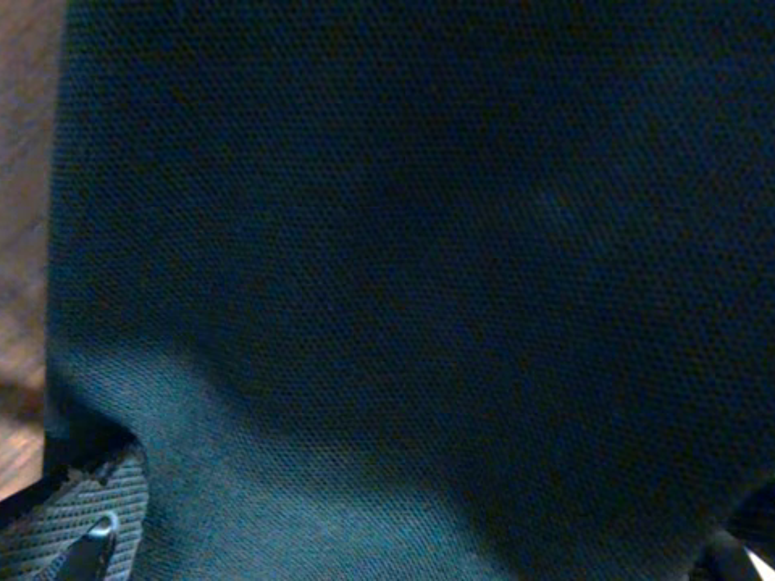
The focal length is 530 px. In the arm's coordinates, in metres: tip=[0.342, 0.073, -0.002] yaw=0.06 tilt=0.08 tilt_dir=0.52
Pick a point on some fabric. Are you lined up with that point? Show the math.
Fabric: pixel (486, 247)
Where the gripper would land: (399, 480)
Error right in the image ≈ 0.012 m
Error up in the image ≈ 0.044 m
Image right, in the arm's axes = (cos(yaw), sin(yaw)) = (cos(0.06), sin(0.06)) = (0.998, 0.060)
Image up, in the arm's axes = (-sin(yaw), cos(yaw)) = (-0.060, 0.998)
Move = error right × image right + error up × image up = 0.012 × (0.998, 0.060) + 0.044 × (-0.060, 0.998) = (0.009, 0.045) m
Target = tip + move = (0.342, 0.073) + (0.009, 0.045) = (0.351, 0.118) m
Length of the move = √(0.009² + 0.045²) = 0.046 m
Lined up (within 0.02 m)? 0.046 ≥ 0.02, so no
